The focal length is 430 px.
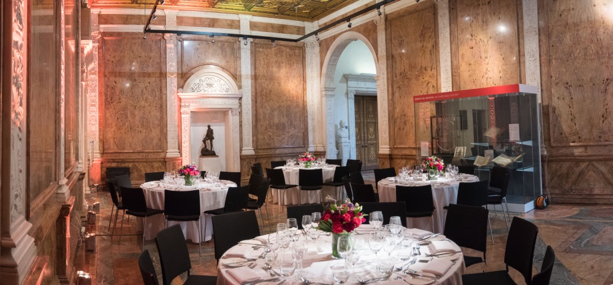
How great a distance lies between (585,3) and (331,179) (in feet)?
18.2

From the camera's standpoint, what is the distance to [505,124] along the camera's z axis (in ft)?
23.9

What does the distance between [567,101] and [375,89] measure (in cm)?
806

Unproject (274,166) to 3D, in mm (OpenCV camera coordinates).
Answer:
(-738, 559, 10008)

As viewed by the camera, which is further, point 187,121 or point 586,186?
point 187,121

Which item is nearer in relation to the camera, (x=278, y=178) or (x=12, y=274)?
(x=12, y=274)

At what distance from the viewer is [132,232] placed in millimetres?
6484

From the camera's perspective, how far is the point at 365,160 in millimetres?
15594

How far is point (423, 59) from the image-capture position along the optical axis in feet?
31.4

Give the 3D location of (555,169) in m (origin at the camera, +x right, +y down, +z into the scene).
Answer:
(4.49, 0.49, 7.71)

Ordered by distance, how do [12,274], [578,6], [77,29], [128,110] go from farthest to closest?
[128,110]
[578,6]
[77,29]
[12,274]

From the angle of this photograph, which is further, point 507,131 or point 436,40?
point 436,40

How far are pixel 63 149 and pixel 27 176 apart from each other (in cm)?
234

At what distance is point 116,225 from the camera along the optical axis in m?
6.87

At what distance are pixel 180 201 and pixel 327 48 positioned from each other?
8.44m

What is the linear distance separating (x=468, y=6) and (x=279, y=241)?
789 centimetres

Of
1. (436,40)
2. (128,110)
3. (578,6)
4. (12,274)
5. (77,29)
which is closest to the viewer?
(12,274)

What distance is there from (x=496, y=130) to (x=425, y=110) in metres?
1.46

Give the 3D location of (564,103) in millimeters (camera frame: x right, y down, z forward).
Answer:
(4576, -686, 7598)

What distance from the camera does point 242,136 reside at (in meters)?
12.3

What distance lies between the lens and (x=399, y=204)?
382cm

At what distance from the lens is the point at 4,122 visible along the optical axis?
5.79 feet

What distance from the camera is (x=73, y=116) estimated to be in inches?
231
